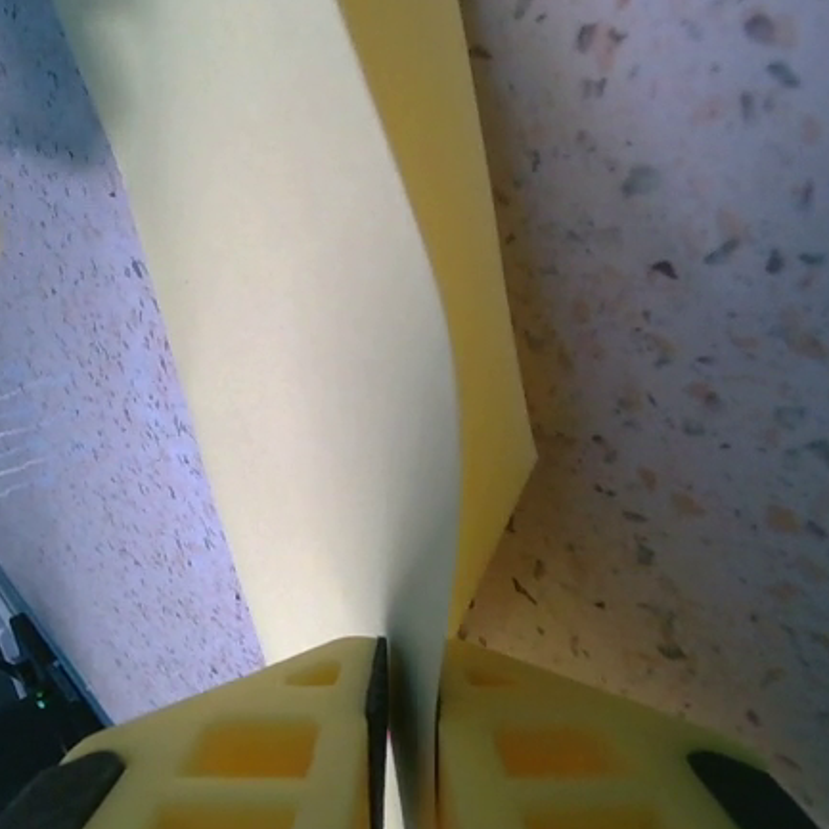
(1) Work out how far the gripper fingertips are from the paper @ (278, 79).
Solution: 7.8 centimetres.
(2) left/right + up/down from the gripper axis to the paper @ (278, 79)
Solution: Left by 1.6 centimetres; up by 6.6 centimetres.
